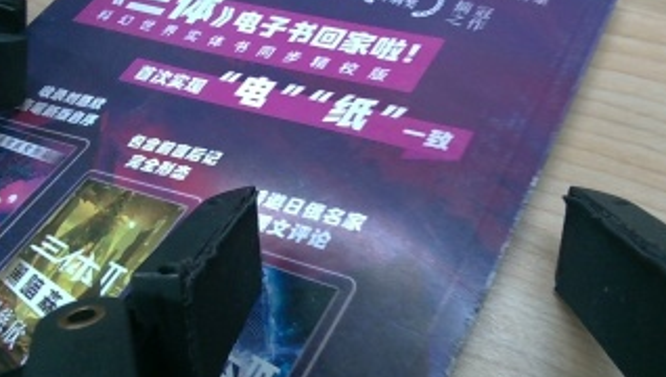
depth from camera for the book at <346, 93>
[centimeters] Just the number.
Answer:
13.1
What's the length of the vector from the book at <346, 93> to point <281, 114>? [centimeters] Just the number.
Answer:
2.0
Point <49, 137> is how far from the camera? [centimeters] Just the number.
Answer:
14.7
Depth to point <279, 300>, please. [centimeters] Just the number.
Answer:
10.4
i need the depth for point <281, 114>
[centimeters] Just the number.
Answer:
13.2
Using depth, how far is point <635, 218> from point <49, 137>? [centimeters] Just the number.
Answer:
15.8
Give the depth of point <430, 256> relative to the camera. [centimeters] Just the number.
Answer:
10.3
